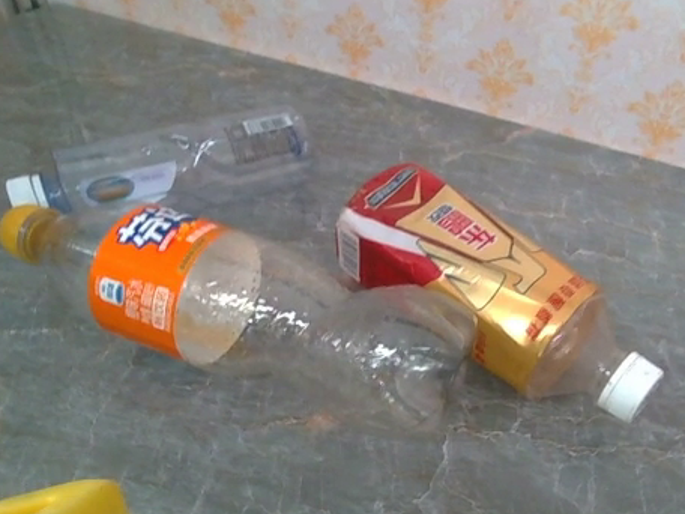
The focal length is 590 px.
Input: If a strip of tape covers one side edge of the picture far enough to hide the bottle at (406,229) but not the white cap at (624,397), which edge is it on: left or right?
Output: left
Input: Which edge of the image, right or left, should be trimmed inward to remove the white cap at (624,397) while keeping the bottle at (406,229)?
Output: right
